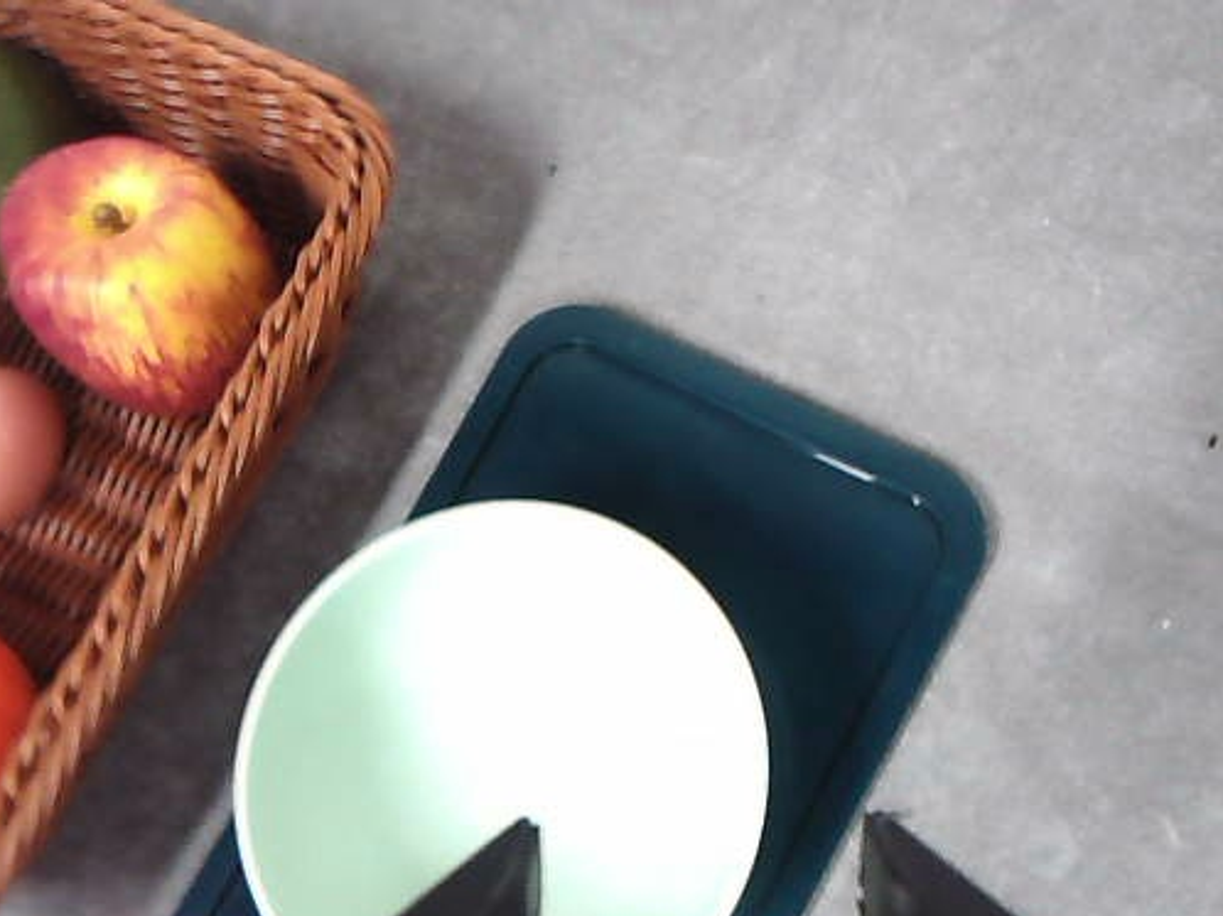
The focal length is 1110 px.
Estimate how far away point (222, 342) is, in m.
0.313
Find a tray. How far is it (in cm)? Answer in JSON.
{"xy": [836, 541], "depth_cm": 32.8}
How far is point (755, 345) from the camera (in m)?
0.345
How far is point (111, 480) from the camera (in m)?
0.360
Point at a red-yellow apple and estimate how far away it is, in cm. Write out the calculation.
Location: (138, 263)
Edge pixels: (74, 375), (183, 157)
Size in the image = sqrt((183 - 74)^2 + (375 - 157)^2) = 244 px
Real size: about 6.7 cm
Distance from the camera = focal length * real size / size in the image = 1110 * 6.7 / 244 = 30.5 cm
